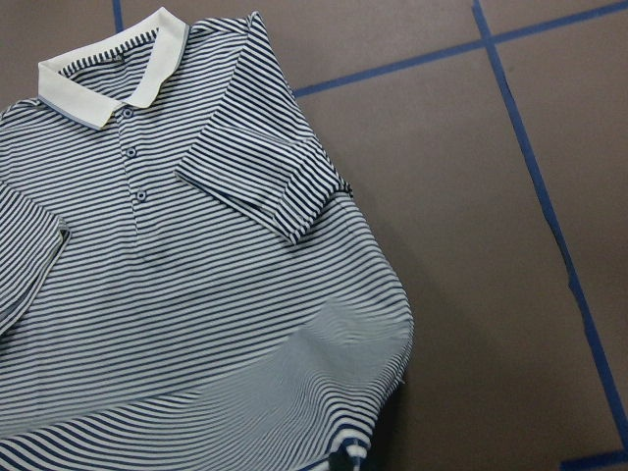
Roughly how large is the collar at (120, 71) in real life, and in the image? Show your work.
Actual size ≈ 16.9 cm
Edges: (49, 104), (184, 43)
Size in pixels = √((184 − 49)² + (104 − 43)²) = 148 px
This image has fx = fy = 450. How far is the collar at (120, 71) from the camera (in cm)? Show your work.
Depth = focal length × actual size / size in pixels = 450 × 16.9 / 148 = 51.4 cm
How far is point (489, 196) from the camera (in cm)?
43.6
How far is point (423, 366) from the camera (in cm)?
40.6
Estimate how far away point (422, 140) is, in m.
0.458
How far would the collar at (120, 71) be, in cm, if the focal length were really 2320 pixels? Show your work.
Depth = focal length × actual size / size in pixels = 2320 × 16.9 / 148 = 264.9 cm
